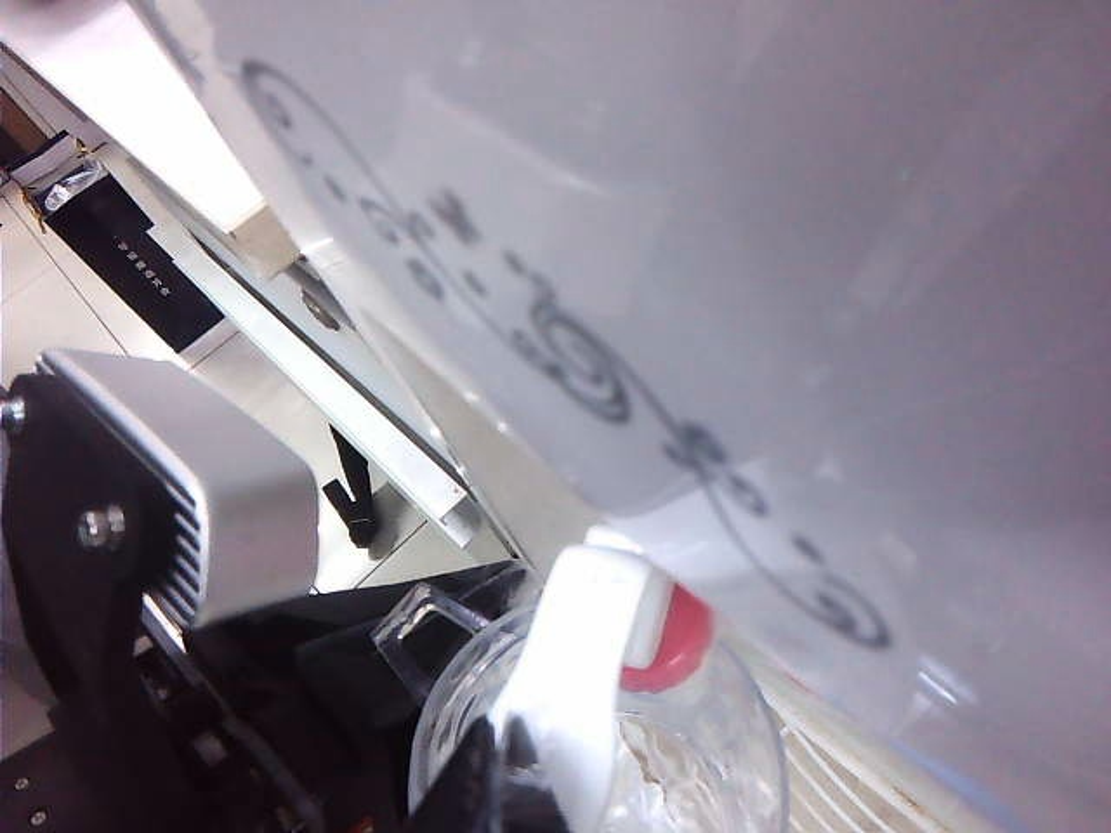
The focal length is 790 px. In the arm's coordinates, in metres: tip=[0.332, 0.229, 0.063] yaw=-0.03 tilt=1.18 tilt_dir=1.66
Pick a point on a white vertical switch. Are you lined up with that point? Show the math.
White vertical switch: at (582, 669)
Where the gripper would land, going straight down: (499, 726)
Error right in the picture ~ 0.010 m
Error up in the picture ~ 0.007 m
Picture right, in the arm's axes = (cos(yaw), sin(yaw)) = (cos(-0.03), sin(-0.03)) = (1.000, -0.030)
Picture up, in the arm's axes = (-sin(yaw), cos(yaw)) = (0.030, 1.000)
Move = error right * picture right + error up * picture up = 0.010 * (1.000, -0.030) + 0.007 * (0.030, 1.000) = (0.010, 0.007) m
New position = tip + move = (0.332, 0.229) + (0.010, 0.007) = (0.342, 0.236) m
Length of the move = sqrt(0.010**2 + 0.007**2) = 0.012 m
Lined up (within 0.02 m)? 0.012 < 0.02, so yes
